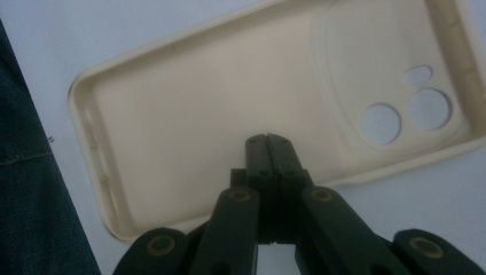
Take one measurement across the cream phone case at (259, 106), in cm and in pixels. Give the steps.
Actual span: about 18.0 cm
Endpoints: (84, 154), (471, 49)
Span in the image = sqrt((471 - 84)^2 + (154 - 49)^2) = 401 px
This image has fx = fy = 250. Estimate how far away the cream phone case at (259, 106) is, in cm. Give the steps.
Depth = focal length * actual span / span in the image = 250 * 18.0 / 401 = 11.2 cm
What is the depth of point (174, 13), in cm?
11.7
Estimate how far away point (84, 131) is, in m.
0.123
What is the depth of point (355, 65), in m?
0.108
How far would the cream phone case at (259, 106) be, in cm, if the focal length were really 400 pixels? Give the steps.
Depth = focal length * actual span / span in the image = 400 * 18.0 / 401 = 18.0 cm
